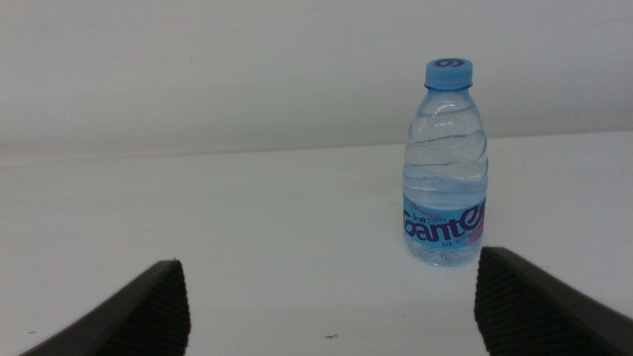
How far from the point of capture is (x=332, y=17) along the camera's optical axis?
0.580 metres

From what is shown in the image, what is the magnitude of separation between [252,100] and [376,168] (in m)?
0.210

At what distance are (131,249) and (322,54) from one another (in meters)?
0.348

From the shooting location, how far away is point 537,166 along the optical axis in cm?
51.8

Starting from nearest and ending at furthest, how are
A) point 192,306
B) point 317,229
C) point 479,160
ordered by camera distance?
point 479,160 → point 192,306 → point 317,229

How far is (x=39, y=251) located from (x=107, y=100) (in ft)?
0.893

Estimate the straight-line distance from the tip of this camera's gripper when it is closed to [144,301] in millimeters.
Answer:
49

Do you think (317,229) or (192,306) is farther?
(317,229)

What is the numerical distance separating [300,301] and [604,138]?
0.460 m

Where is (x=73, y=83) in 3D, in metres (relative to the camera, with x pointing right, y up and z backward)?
(-0.333, 0.137, -0.633)

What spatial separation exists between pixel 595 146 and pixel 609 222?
0.171 meters

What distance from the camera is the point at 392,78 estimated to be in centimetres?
61.7

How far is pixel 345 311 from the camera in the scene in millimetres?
348

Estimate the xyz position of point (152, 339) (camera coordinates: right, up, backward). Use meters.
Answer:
(-0.034, -0.035, -0.099)

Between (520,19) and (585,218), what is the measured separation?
0.929 ft

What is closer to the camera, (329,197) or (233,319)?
(233,319)

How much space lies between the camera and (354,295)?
1.192 feet

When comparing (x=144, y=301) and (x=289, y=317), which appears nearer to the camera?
(x=144, y=301)

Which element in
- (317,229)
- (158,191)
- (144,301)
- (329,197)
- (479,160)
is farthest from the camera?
(158,191)

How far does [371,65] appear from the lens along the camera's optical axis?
1.999ft

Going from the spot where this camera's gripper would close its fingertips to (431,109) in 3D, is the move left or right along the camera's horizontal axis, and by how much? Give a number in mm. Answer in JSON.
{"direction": "right", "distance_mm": 81}

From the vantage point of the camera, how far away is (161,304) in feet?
0.337

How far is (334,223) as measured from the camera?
0.452 metres

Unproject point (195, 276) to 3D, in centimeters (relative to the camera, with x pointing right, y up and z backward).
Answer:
(-10.1, -8.5, -39.7)

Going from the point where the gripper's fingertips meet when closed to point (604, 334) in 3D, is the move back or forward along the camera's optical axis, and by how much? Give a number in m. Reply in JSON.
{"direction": "back", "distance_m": 0.045}

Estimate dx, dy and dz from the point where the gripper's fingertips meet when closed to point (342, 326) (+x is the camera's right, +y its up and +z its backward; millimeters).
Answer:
(17, -77, -215)

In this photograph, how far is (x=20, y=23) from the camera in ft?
1.947
